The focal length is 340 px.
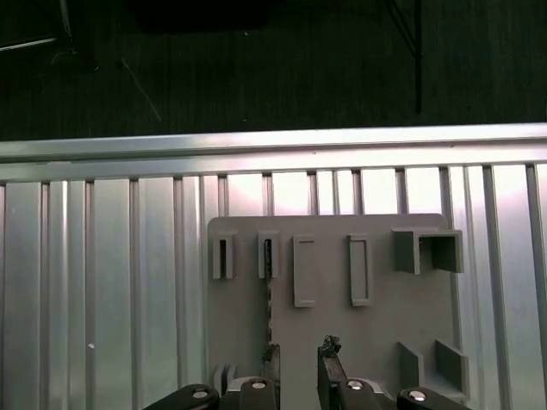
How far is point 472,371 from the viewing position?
0.294 meters

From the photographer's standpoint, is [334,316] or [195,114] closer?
[334,316]

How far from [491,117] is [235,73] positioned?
89.1 cm

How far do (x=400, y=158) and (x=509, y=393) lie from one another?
225 millimetres

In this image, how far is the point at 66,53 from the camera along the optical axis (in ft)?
3.827

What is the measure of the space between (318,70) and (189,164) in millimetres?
987

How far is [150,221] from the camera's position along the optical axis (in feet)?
0.985

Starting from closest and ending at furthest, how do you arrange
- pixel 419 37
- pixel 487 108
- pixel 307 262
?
pixel 307 262 → pixel 419 37 → pixel 487 108

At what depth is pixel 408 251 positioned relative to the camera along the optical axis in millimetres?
265

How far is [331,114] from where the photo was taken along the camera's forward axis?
115.4cm

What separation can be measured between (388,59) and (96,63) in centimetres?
100.6

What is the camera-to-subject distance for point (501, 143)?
0.309 m

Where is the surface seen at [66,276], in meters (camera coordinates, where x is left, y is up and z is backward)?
(0.181, -0.063, -0.295)

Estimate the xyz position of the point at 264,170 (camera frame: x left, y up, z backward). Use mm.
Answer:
(8, 31, -305)

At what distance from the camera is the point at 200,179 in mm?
306

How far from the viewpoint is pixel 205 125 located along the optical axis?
1.145m

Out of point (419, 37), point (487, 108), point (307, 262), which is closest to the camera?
point (307, 262)

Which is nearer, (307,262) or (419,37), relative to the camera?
(307,262)

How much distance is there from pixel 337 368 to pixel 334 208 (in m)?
0.189

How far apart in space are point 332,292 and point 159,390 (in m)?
0.171

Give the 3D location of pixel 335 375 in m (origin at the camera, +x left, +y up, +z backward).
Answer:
(-0.022, -0.060, -0.119)

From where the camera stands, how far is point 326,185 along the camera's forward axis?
30.5 cm

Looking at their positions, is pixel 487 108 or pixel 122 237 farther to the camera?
pixel 487 108
